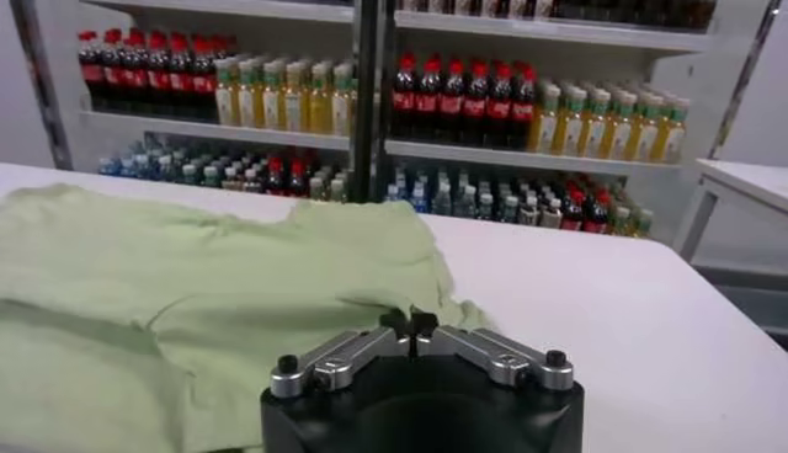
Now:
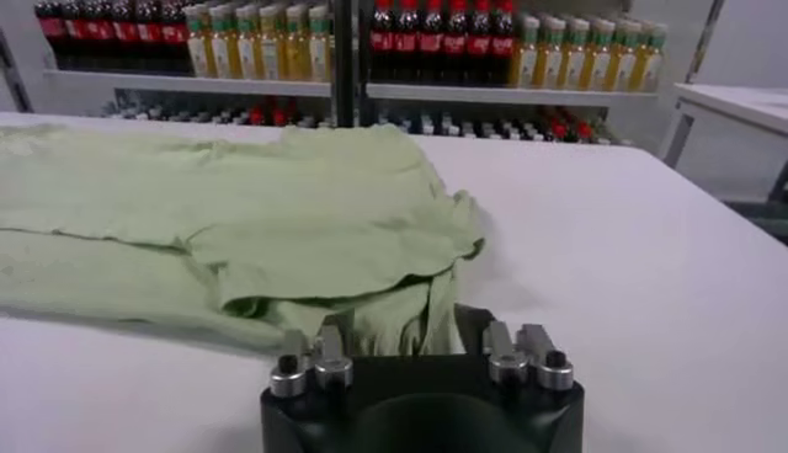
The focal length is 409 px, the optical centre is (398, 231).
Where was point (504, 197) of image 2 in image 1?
[515, 303]
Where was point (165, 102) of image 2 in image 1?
[189, 145]
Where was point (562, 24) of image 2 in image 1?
[583, 93]
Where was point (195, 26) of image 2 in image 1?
[224, 78]
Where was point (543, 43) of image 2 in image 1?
[564, 111]
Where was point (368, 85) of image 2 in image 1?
[387, 142]
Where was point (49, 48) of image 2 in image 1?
[87, 91]
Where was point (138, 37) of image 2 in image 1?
[170, 85]
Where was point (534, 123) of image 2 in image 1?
[552, 186]
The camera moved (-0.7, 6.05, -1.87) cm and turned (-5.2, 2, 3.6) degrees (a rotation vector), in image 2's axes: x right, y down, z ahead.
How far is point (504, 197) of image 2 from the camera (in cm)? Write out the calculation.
In image 1: (515, 303)
Lens distortion: small
Corrected for the turn = (515, 303) rotated by (5.2, -2, -3.6) degrees = (502, 258)
Disparity in y = 258 - 197 = 61 px
Pixels from centre = 258 - 231 = 27 px
Depth = (focal length × move down - pixels from centre × move ahead) / disparity = (409 × 6.05 - 27 × (-1.87)) / 61 = (2474.45 - (-50.49)) / 61 = 2524.94 / 61 = 41.4 cm
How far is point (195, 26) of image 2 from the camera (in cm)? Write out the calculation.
In image 1: (224, 78)
Lens distortion: small
Corrected for the turn = (224, 78) rotated by (5.2, -2, -3.6) degrees = (189, 44)
Disparity in y = 44 - 26 = 18 px
Pixels from centre = 44 - 231 = -187 px
Depth = (focal length × move down - pixels from centre × move ahead) / disparity = (409 × 6.05 - (-187) × (-1.87)) / 18 = (2474.45 - 349.69) / 18 = 2124.76 / 18 = 118.0 cm
